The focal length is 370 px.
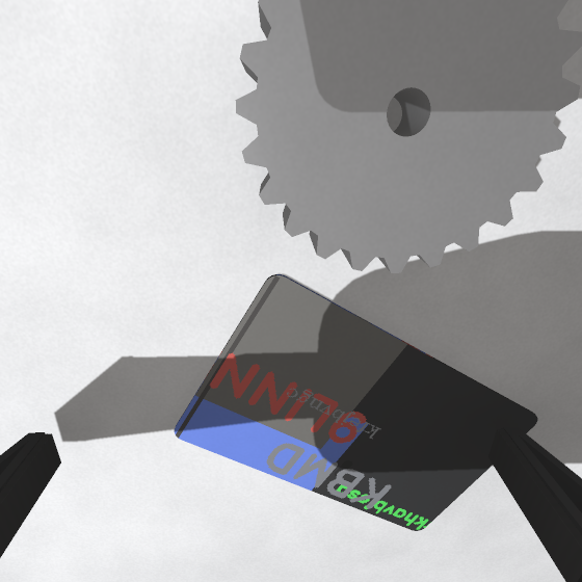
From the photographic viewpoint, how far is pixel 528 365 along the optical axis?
9.6 centimetres

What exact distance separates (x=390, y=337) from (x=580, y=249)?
47 millimetres

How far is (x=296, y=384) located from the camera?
0.094m

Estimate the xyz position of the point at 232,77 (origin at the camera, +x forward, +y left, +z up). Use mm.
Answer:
(67, 11, 39)

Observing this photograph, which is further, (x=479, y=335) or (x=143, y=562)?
(x=143, y=562)

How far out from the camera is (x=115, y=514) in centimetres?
11.1

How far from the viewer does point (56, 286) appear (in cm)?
8.2

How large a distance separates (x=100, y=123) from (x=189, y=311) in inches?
1.62

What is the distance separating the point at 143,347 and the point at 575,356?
10.9 centimetres

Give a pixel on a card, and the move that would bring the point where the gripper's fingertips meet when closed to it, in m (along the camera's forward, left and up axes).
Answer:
(346, 408), offset (0.004, -0.018, 0.008)

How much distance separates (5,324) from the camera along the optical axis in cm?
8.5

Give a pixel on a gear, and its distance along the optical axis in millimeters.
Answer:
[448,118], 59 millimeters

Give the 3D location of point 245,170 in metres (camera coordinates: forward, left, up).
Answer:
(0.074, 0.009, 0.024)

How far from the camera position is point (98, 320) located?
85 mm

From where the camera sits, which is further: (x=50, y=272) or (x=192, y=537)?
(x=192, y=537)

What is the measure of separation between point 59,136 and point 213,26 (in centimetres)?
3.5

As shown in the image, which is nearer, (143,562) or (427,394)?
(427,394)

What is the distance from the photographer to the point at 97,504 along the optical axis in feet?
0.357

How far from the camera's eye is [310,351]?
0.090m
